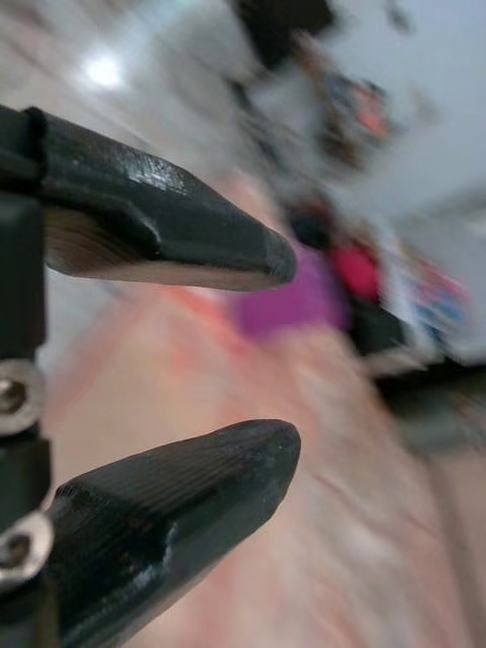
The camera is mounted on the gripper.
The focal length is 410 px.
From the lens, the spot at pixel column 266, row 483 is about 7.3 centimeters away.
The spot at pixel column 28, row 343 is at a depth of 5.5 centimeters.
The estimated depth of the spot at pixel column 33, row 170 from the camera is 5.7 centimeters.
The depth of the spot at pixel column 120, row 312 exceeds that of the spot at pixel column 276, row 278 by 19.1 centimeters.
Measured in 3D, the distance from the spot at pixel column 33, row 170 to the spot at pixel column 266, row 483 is 6.2 centimeters.
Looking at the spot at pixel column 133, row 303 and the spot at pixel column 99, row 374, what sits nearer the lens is the spot at pixel column 99, row 374.
